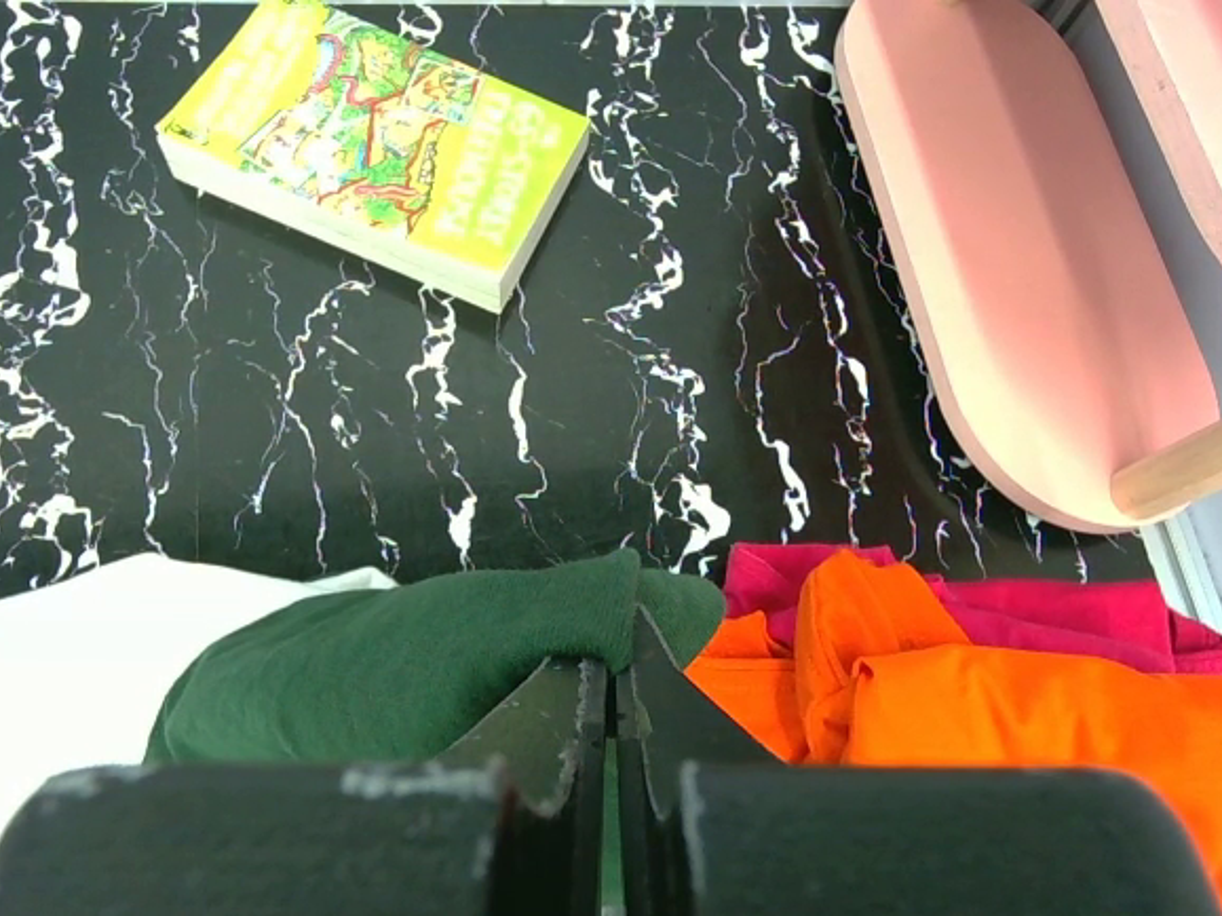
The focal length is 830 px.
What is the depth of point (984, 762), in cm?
30.9
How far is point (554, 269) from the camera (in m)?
0.472
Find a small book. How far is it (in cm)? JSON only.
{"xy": [328, 125], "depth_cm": 44.8}
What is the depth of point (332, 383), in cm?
43.2
